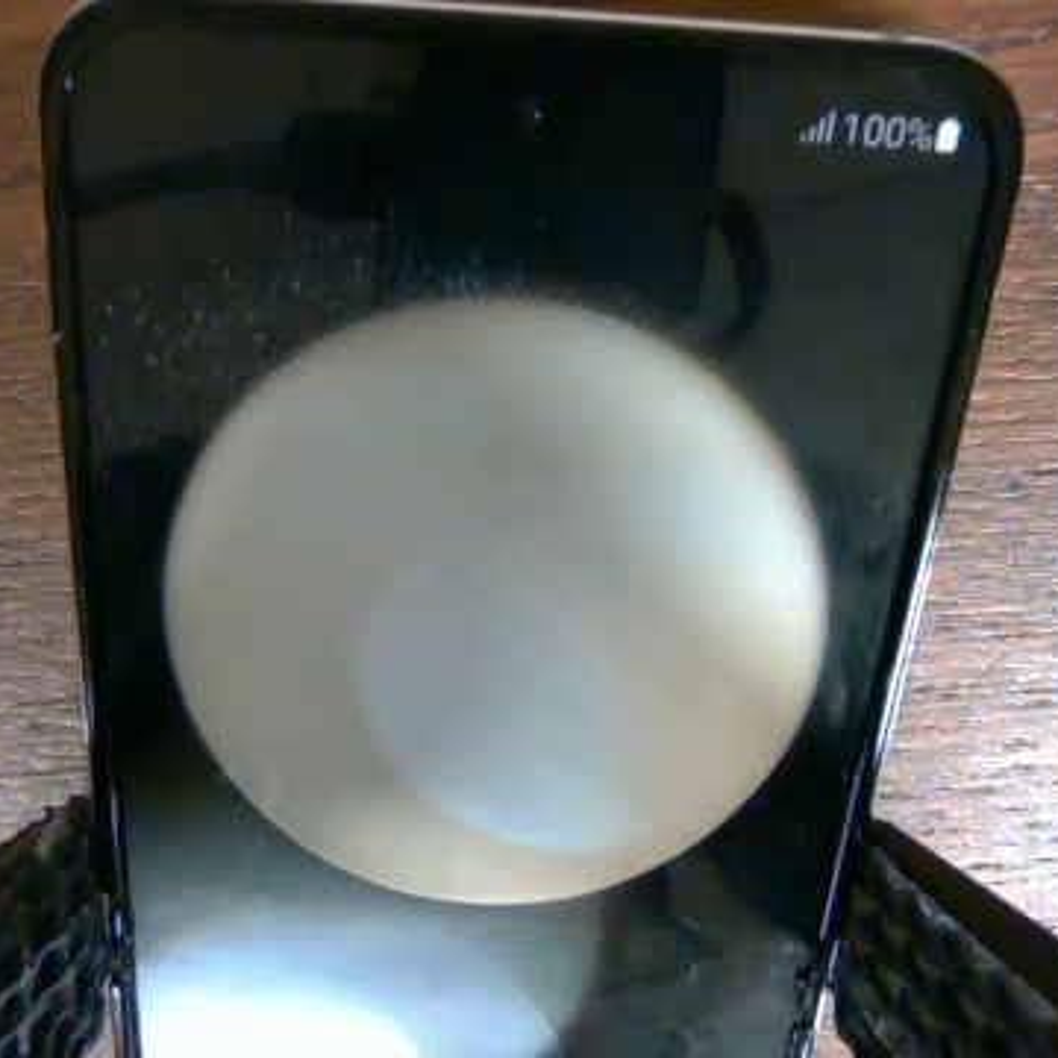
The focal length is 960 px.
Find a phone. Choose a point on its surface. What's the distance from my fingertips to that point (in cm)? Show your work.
Where the fingertips would meet: pixel (479, 869), depth ~ 9.5 cm
Phone: pixel (327, 163), depth ~ 7.2 cm
Forward = object depth - fingertip depth = 7.2 - 9.5 = -2.3 cm
Right of the fingertips ~ -1.1 cm
Down from the fingertips ~ -6.2 cm
Straight-line distance = sqrt(forward**2 + right**2 + down**2) = sqrt((-2.3)**2 + (-1.1)**2 + (-6.2)**2) = 6.7 cm
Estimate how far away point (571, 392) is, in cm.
7.3
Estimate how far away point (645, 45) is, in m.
0.07
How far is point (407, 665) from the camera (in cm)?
7.8
